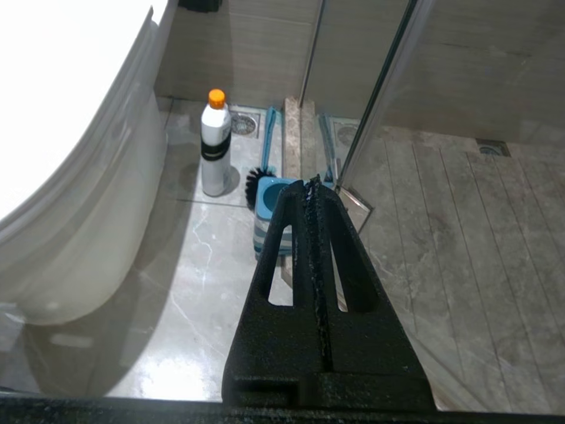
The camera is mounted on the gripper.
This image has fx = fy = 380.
Query: Guess how far point <99, 326> is from the lens. (Unit: millimetres)
Result: Somewhere near 701 mm.
Query: Can you tell me whether the cleaner at <215, 145> or point <282, 148> is closer to the camera?
Result: Closer: the cleaner at <215, 145>
Query: What's the camera's distance to point <105, 230>? (Unit: millimetres)
Result: It's about 637 mm away.
Query: Depth to point <193, 103>, please. (Unit: millimetres)
Result: Looks like 1064 mm.
Query: What is the depth value of point <74, 224>? (Unit: millimetres)
Result: Close to 470 mm.
Query: Depth check: which is nearer the camera, point <289, 165> or point <476, 365>?
Result: Point <476, 365> is closer to the camera.
